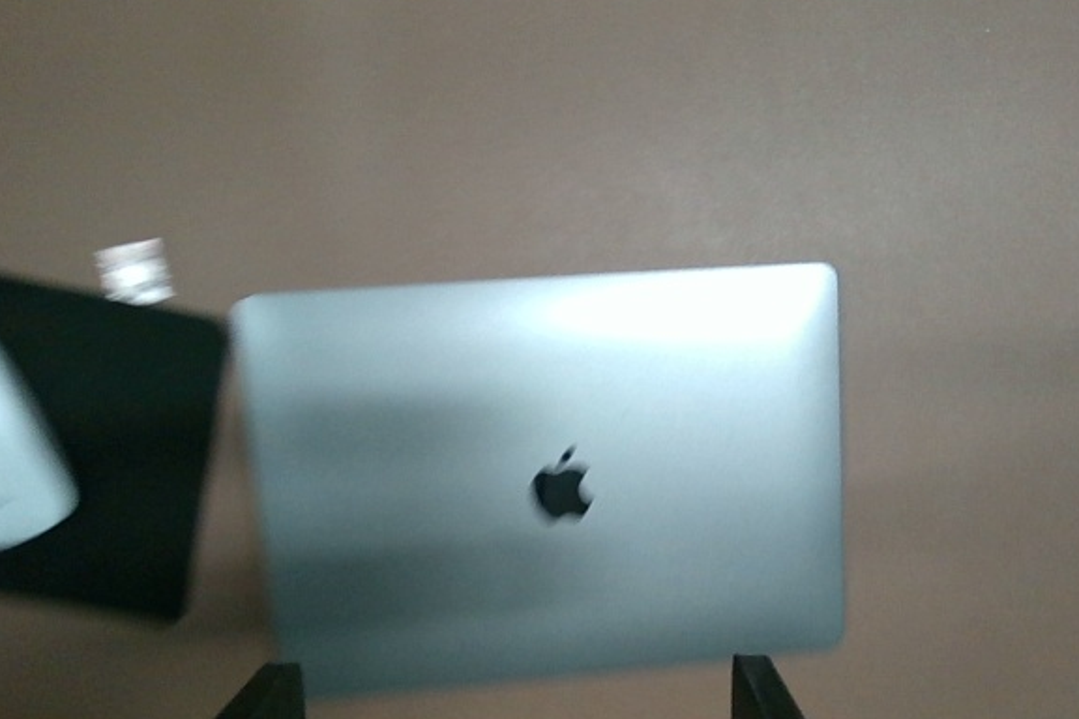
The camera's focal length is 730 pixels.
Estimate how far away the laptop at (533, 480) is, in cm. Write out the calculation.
Actual span ≈ 30.5 cm
Opposite edges: (256, 497), (840, 462)
Apparent span = √((840 − 256)² + (497 − 462)²) = 585 px
Distance = focal length × actual span / apparent span = 730 × 30.5 / 585 = 38.1 cm
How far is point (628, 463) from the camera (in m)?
0.379
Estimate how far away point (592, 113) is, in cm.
36.4
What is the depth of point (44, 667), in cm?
37.0
